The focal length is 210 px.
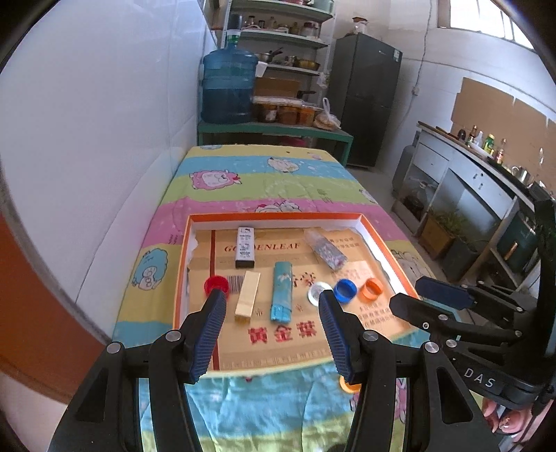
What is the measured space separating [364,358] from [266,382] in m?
0.153

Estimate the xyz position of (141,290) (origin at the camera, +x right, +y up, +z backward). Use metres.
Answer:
(-0.170, -0.067, -0.232)

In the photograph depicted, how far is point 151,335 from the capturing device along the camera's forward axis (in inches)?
7.57

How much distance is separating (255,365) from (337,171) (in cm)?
57.2

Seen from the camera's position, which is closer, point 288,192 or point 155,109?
point 155,109

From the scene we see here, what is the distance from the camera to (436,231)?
1.093m

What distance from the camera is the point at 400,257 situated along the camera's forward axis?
1.130 feet

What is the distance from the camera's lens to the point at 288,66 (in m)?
1.521

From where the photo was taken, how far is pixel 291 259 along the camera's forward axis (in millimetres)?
304

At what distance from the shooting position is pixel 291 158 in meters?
0.634

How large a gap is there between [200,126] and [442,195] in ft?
4.935

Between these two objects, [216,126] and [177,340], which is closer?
[177,340]

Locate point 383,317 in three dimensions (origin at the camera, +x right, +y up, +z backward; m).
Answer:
(0.146, -0.105, -0.246)

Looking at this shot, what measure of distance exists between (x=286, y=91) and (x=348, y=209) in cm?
89.9

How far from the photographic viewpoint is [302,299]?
0.257m

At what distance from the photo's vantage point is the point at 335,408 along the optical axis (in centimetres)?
16.0

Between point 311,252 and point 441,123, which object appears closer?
point 311,252

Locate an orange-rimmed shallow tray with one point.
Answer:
(382, 240)
